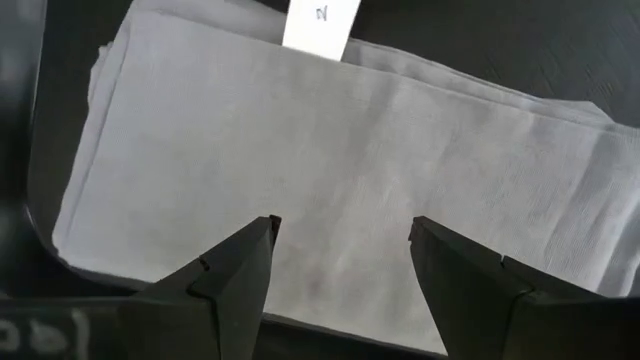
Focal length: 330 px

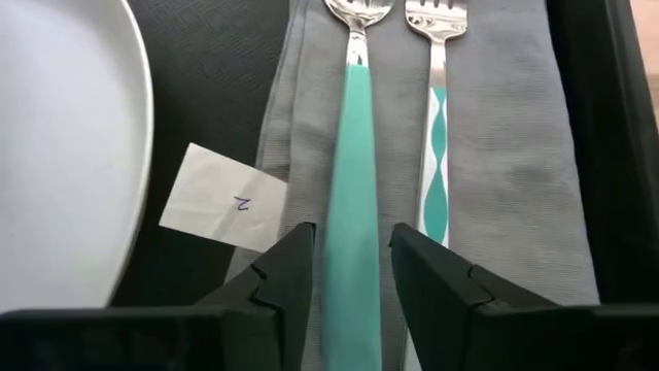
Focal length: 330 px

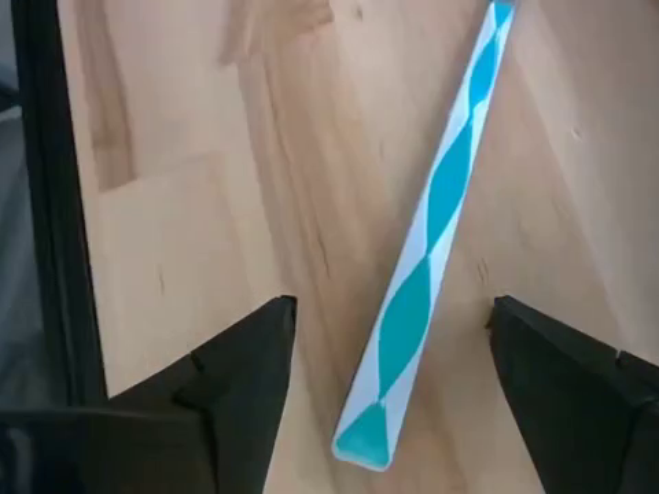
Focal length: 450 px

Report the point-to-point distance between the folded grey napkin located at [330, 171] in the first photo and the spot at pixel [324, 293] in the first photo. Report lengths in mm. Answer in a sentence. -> My estimate is 56 millimeters.
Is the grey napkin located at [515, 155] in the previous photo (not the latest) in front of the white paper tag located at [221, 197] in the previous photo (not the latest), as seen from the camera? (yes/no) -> No
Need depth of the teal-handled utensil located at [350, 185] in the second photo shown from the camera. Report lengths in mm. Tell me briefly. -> Looks like 120 millimeters.
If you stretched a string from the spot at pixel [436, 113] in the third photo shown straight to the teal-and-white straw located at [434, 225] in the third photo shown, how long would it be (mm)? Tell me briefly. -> Approximately 32 millimeters.
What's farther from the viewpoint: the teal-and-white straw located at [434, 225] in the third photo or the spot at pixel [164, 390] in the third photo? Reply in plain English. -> Looks like the teal-and-white straw located at [434, 225] in the third photo.
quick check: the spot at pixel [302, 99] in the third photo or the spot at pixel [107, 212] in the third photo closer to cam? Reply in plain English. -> Looks like the spot at pixel [302, 99] in the third photo.
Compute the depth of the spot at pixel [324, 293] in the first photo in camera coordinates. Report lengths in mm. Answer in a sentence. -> Its depth is about 149 millimeters.
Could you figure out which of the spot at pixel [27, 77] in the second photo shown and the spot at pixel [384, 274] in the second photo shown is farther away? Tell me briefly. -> The spot at pixel [27, 77] in the second photo shown.
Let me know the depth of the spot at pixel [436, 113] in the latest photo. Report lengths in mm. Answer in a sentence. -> It's 119 millimeters away.
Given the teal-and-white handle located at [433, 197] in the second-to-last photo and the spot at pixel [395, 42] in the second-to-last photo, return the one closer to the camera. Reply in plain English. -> Going with the teal-and-white handle located at [433, 197] in the second-to-last photo.
